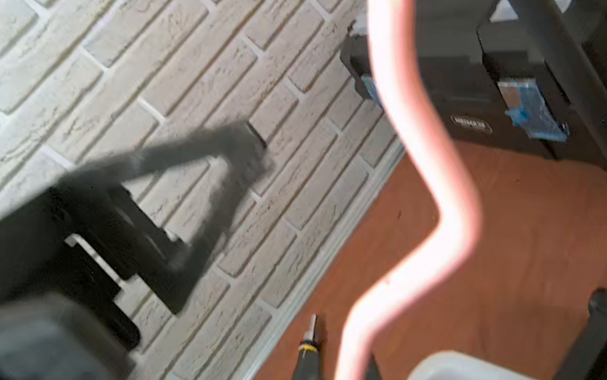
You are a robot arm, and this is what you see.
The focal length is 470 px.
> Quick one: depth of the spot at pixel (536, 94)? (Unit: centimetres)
Approximately 40.5 cm
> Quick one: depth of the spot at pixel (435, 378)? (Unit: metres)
Approximately 0.365 m
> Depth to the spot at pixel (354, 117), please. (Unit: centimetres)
Approximately 78.8 cm
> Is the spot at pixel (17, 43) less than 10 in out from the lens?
No
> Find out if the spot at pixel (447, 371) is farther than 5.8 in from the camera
Yes
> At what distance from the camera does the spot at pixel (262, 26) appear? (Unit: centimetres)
Approximately 69.3 cm
